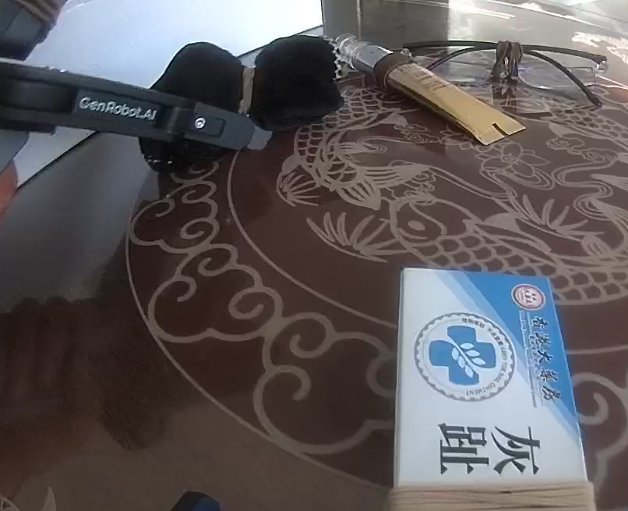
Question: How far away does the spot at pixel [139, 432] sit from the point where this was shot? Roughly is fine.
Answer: Approximately 0.13 m.

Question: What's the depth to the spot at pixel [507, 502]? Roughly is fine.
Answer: Approximately 0.08 m.

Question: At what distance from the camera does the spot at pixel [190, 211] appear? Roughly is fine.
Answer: Approximately 0.22 m.

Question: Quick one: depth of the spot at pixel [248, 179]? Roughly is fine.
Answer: Approximately 0.23 m.

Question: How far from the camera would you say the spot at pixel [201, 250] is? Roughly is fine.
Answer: Approximately 0.19 m.

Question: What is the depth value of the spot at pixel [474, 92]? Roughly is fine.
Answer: Approximately 0.27 m.

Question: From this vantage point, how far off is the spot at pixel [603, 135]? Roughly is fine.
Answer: Approximately 0.23 m.

